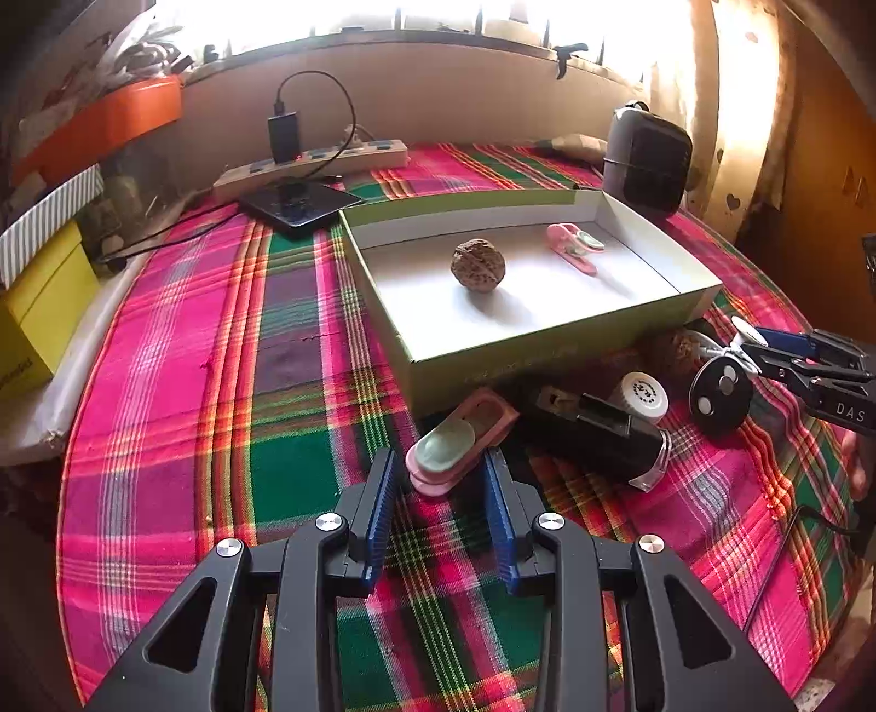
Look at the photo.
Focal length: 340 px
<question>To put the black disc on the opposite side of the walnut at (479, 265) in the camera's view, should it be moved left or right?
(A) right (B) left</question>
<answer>B</answer>
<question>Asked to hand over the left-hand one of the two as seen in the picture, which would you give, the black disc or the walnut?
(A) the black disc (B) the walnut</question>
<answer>B</answer>
